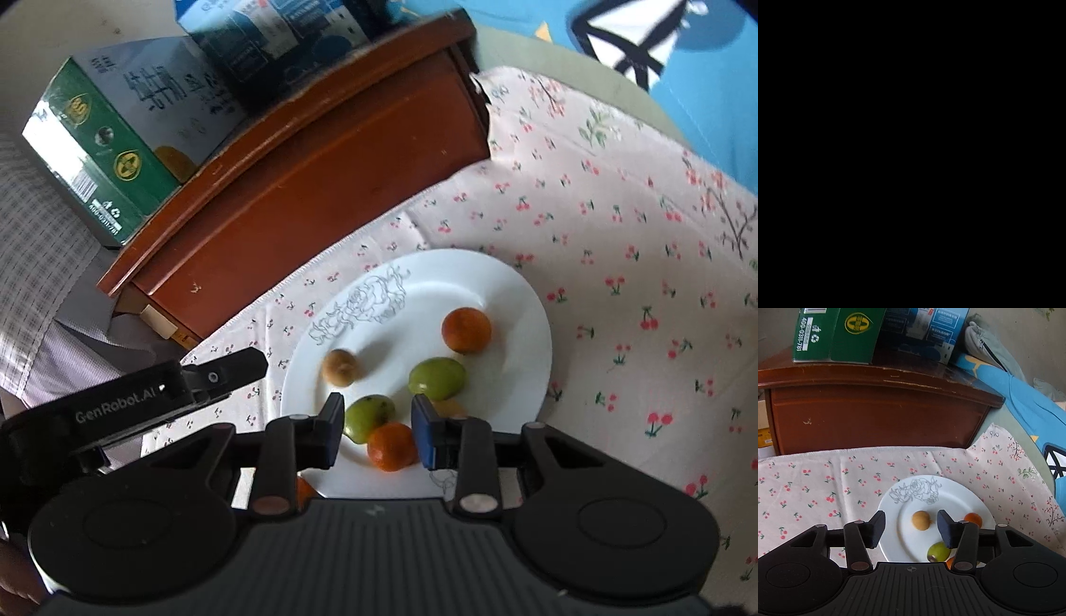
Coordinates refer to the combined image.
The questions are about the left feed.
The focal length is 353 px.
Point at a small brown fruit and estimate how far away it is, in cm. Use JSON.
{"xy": [340, 367], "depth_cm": 25.1}
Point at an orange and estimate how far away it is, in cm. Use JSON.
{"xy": [392, 447], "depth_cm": 18.4}
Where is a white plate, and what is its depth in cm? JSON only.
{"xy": [516, 294], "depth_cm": 22.0}
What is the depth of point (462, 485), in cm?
6.4
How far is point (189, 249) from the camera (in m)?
0.339
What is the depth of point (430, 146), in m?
0.327
